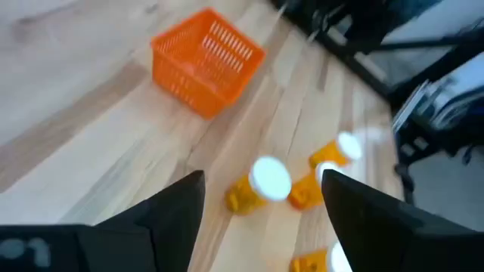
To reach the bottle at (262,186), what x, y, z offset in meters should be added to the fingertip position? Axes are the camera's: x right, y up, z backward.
(0.007, -0.025, -0.117)
